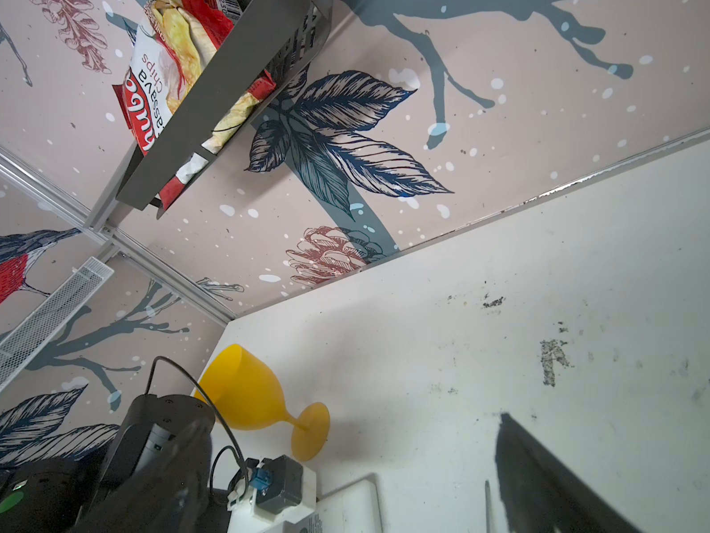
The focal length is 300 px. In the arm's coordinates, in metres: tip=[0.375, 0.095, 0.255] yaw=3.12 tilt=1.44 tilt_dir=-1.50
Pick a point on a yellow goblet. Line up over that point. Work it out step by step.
Yellow goblet: at (238, 381)
Spot straight below the gripper: below the picture
Gap right in the picture ≈ -0.222 m
Gap up in the picture ≈ 0.154 m
Picture right, in the arm's axes = (cos(yaw), sin(yaw)) = (cos(3.12), sin(3.12)) = (-1.000, 0.022)
Picture up, in the arm's axes = (-sin(yaw), cos(yaw)) = (-0.022, -1.000)
Move = gap right × picture right + gap up × picture up = -0.222 × (-1.000, 0.022) + 0.154 × (-0.022, -1.000) = (0.219, -0.159) m
New position = tip + move = (0.375, 0.095) + (0.219, -0.159) = (0.594, -0.064) m
Distance to move = √(0.219² + (-0.159)²) = 0.271 m
Lined up before the move (within 0.02 m)? 0.271 ≥ 0.02, so no
